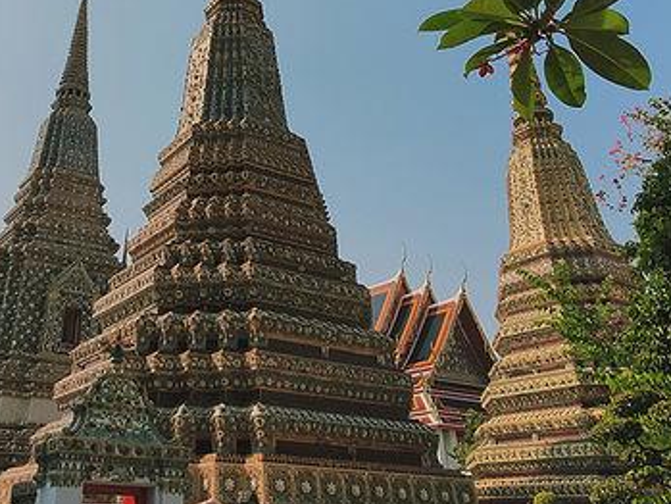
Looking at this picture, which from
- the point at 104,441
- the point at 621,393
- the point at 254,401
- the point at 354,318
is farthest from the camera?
the point at 354,318

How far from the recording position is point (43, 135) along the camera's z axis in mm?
25864

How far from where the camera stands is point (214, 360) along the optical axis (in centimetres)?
1260

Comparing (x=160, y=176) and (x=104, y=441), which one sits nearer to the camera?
(x=104, y=441)

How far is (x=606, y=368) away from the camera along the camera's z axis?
1053cm

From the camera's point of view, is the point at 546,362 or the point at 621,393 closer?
the point at 621,393

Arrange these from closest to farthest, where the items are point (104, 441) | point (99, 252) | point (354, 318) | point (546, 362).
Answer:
point (104, 441)
point (354, 318)
point (546, 362)
point (99, 252)

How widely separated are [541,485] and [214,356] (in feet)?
24.8

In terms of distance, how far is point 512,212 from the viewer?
20.6 metres

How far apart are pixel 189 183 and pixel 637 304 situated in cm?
843

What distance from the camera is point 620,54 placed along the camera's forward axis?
164 centimetres

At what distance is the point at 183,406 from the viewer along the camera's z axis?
12287mm

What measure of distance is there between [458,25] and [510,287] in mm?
18460

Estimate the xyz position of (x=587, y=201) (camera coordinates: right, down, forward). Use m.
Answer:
(6.04, -1.40, 20.17)

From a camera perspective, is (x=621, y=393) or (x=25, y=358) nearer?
(x=621, y=393)

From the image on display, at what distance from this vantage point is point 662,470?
33.7 ft

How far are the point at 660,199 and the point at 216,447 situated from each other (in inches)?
275

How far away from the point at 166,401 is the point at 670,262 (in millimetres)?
7507

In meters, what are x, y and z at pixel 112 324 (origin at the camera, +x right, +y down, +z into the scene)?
(-4.28, 1.36, 14.21)

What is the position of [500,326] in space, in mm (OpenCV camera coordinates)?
(3801, 1653, 19795)

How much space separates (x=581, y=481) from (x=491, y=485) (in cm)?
203

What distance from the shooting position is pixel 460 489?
13.7 m

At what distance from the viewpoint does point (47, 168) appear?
2470 cm
